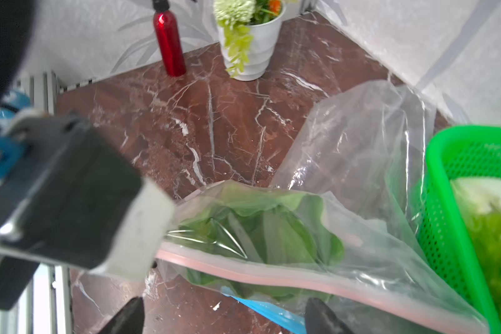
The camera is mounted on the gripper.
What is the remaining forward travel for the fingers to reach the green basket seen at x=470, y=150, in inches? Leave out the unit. 8
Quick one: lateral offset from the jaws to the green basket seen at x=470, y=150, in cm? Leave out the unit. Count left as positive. -33
